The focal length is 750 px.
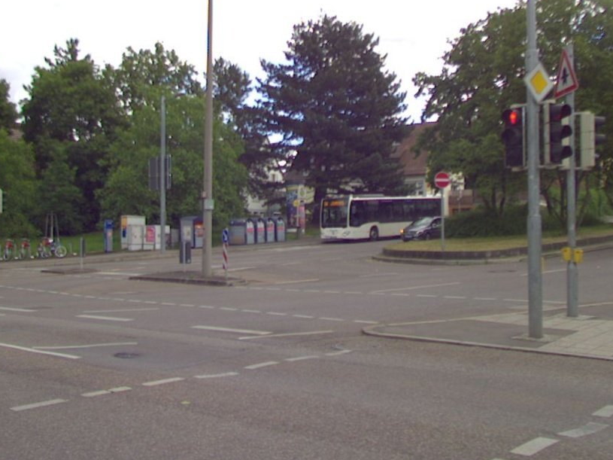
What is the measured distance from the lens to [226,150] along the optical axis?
4874cm

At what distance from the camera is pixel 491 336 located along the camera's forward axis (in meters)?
9.94

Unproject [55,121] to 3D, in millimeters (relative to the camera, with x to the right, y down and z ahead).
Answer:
(-20227, -8490, 58980)

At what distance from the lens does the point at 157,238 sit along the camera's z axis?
44658 millimetres

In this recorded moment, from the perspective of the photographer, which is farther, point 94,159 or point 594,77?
point 94,159

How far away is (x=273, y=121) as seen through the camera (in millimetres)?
68163

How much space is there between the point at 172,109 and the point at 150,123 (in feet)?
6.13

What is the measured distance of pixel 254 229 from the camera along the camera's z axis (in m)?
48.9

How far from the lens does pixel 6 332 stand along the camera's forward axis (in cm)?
1059

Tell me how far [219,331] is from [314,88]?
172ft

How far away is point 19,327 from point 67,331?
957mm

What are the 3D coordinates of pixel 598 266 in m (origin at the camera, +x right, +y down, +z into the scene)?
(7.92, 0.96, 21.22)

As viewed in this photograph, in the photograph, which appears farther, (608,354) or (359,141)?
(359,141)

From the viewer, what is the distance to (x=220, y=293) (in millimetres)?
17067

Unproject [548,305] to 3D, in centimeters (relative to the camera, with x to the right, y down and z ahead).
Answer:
(389, 118, 1248)

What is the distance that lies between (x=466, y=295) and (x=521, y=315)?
11.6ft

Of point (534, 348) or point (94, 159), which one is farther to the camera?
point (94, 159)

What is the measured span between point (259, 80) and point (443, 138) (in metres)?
31.4

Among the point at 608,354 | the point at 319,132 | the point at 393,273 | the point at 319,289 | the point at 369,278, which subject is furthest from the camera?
the point at 319,132

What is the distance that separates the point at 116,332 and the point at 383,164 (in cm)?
5302

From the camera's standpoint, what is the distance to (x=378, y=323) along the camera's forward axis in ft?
36.7

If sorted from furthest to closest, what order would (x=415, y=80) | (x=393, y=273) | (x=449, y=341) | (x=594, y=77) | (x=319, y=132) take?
(x=319, y=132)
(x=415, y=80)
(x=594, y=77)
(x=393, y=273)
(x=449, y=341)

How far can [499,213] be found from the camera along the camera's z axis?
4012cm
